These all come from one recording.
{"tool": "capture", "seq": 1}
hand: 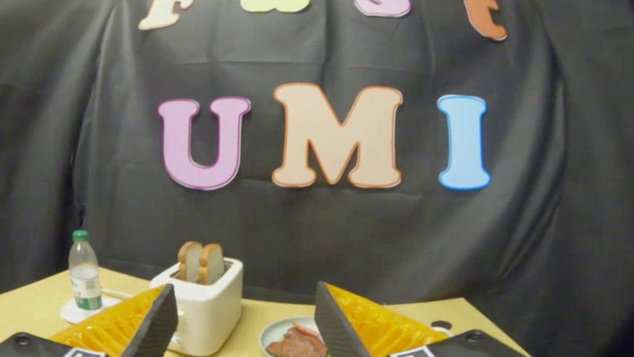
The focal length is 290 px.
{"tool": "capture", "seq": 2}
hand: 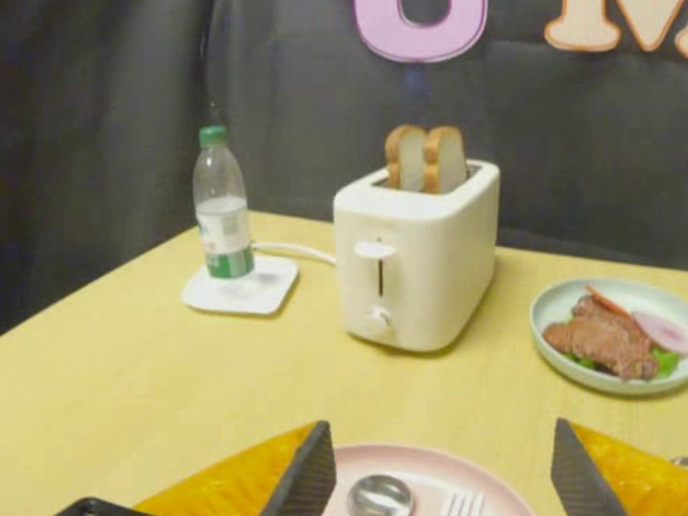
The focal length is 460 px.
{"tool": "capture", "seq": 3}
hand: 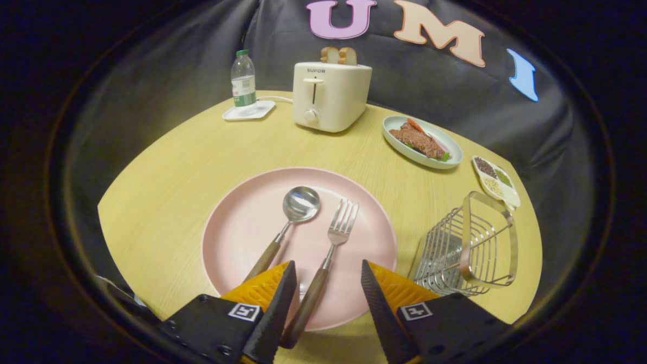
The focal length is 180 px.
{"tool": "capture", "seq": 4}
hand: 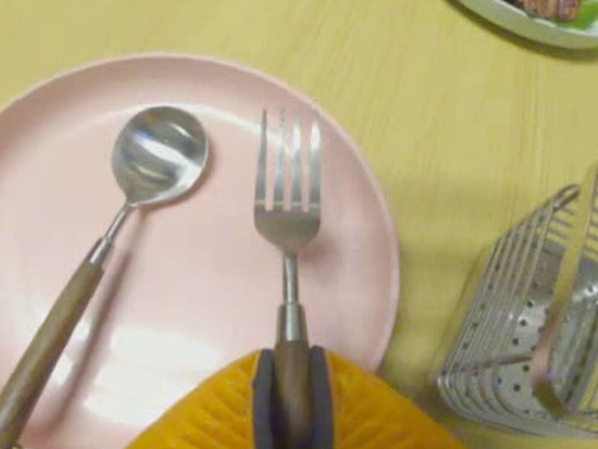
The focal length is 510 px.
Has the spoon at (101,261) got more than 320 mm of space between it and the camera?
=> no
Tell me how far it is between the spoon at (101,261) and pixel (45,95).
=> approx. 99 mm
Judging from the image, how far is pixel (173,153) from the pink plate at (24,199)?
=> approx. 79 mm
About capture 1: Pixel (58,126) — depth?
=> approx. 673 mm
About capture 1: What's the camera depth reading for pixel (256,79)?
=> approx. 745 mm
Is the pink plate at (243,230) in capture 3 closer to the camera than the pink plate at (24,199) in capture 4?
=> yes
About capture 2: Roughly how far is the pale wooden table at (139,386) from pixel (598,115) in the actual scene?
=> approx. 708 mm
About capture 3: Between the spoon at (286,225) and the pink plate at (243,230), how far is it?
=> approx. 57 mm
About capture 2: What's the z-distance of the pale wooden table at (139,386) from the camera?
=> approx. 431 mm
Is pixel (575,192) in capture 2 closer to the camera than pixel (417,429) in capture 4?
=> no
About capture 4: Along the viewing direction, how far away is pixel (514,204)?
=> approx. 252 mm
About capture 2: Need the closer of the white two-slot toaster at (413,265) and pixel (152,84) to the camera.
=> the white two-slot toaster at (413,265)
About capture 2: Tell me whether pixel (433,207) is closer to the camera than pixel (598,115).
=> yes
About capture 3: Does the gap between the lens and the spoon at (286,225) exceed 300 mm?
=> no
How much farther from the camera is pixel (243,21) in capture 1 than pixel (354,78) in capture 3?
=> 460 mm
